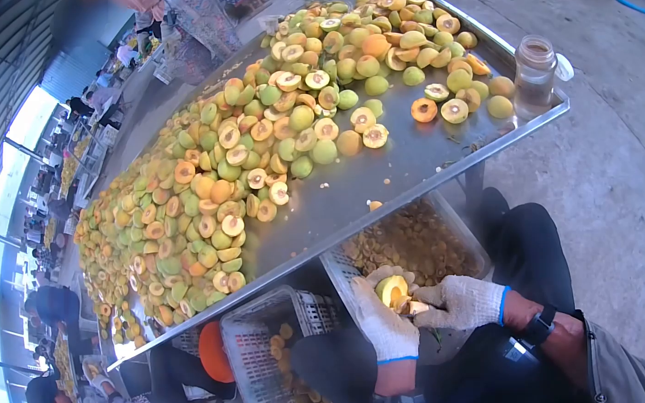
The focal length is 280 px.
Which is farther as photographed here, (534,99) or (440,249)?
(440,249)

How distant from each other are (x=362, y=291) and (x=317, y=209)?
0.334m

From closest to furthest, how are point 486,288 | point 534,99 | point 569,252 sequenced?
point 486,288
point 534,99
point 569,252

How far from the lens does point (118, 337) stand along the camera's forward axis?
1.071 m

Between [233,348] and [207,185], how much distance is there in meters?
0.556

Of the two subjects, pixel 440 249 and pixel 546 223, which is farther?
pixel 440 249

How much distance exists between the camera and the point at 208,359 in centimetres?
96.5

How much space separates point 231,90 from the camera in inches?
29.32

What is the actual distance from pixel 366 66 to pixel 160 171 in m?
0.662

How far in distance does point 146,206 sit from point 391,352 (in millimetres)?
845

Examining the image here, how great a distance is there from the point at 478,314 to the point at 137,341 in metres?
1.315

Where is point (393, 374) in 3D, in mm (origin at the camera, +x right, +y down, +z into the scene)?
(92, 244, 339)

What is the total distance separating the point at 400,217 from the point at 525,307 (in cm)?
62.5

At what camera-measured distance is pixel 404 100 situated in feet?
2.259

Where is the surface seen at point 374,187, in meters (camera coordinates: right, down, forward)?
(0.116, -0.031, 0.629)

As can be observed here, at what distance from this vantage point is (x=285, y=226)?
0.739 meters

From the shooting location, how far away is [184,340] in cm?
110.2

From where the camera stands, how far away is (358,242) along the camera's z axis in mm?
965

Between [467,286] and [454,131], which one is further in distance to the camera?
[454,131]

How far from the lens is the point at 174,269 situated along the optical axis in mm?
758

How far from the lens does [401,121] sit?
0.669 metres

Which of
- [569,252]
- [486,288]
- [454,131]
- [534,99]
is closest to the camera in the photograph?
[486,288]

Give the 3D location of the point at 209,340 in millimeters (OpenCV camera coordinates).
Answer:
(-508, 566, 1034)
